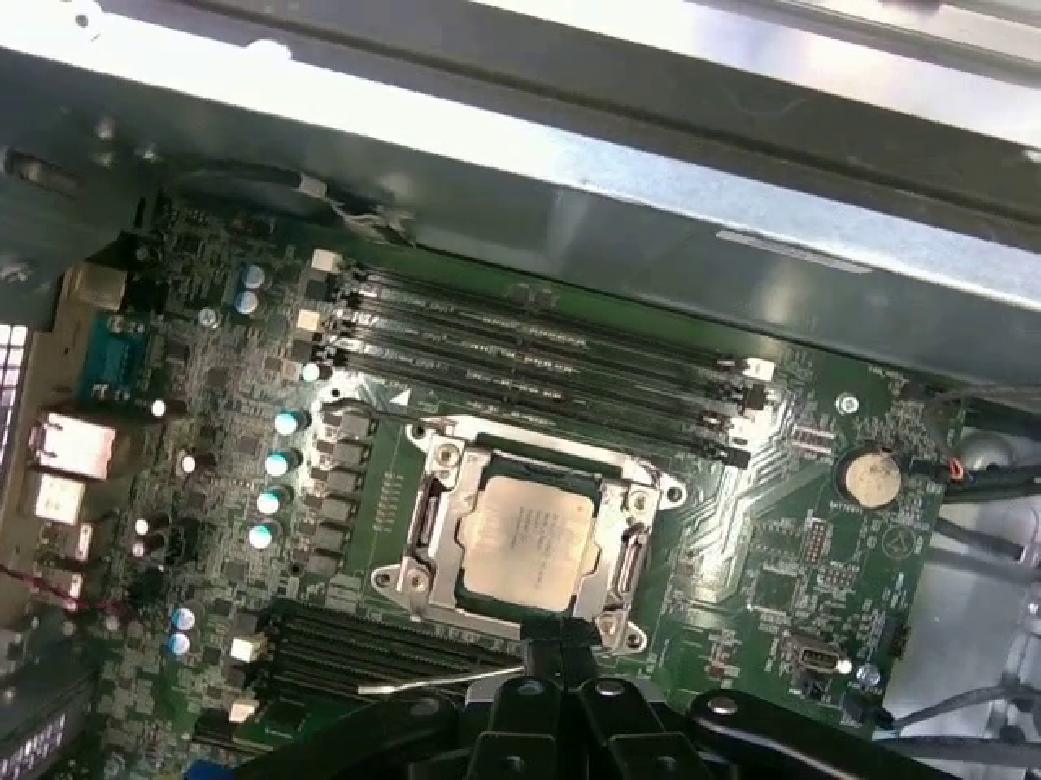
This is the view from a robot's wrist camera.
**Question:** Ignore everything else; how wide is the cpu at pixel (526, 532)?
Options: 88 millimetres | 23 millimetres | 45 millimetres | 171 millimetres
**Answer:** 45 millimetres

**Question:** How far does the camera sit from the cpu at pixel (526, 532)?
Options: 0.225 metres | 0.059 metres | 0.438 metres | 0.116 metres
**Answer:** 0.225 metres

